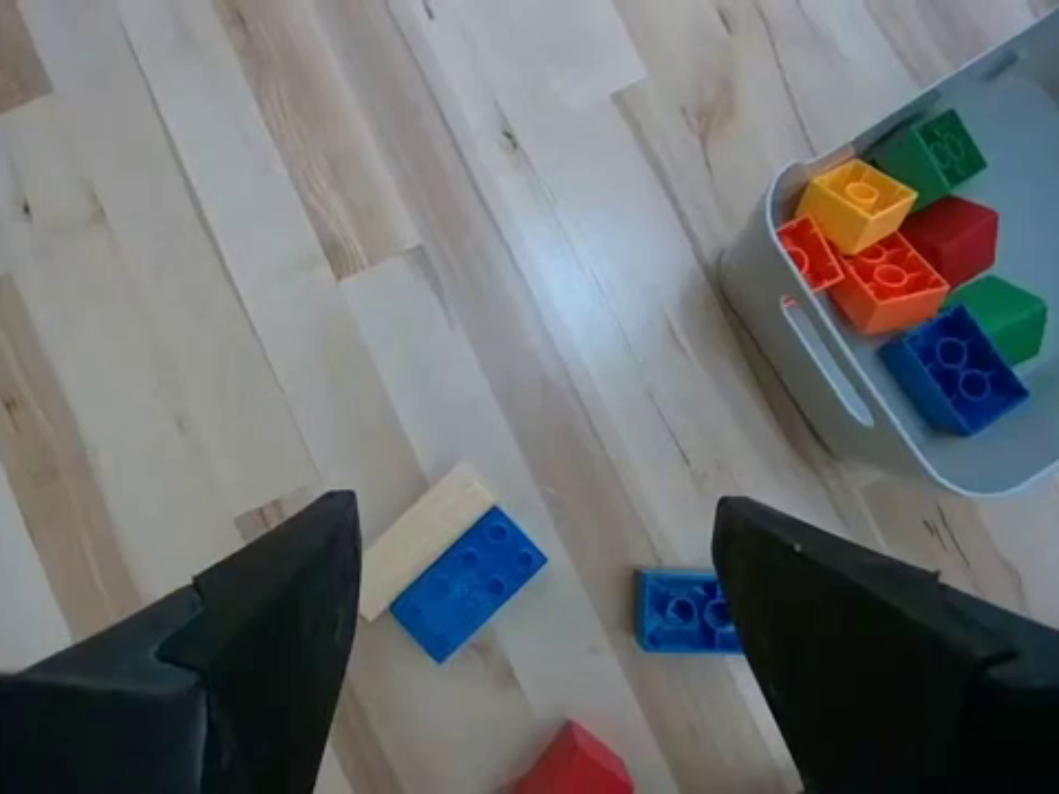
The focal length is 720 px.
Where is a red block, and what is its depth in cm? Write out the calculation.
Location: (954, 230)
Endpoints: (932, 205), (989, 266)
Size in the image = √((989 − 932)² + (266 − 205)²) = 83 px
True size ≈ 3.7 cm
Distance from the camera = focal length × true size / size in the image = 720 × 3.7 / 83 = 32.1 cm
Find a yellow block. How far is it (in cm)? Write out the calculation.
Location: (854, 201)
Endpoints: (832, 240), (875, 171)
Size in the image = √((875 − 832)² + (240 − 171)²) = 81 px
True size ≈ 3.5 cm
Distance from the camera = focal length × true size / size in the image = 720 × 3.5 / 81 = 31.1 cm
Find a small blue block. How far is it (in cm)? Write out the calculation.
Location: (473, 581)
Endpoints: (414, 636), (522, 531)
Size in the image = √((522 − 414)² + (636 − 531)²) = 151 px
True size ≈ 6.3 cm
Distance from the camera = focal length × true size / size in the image = 720 × 6.3 / 151 = 30.0 cm
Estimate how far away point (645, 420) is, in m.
0.325
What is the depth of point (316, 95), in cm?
34.2
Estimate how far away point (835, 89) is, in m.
0.336
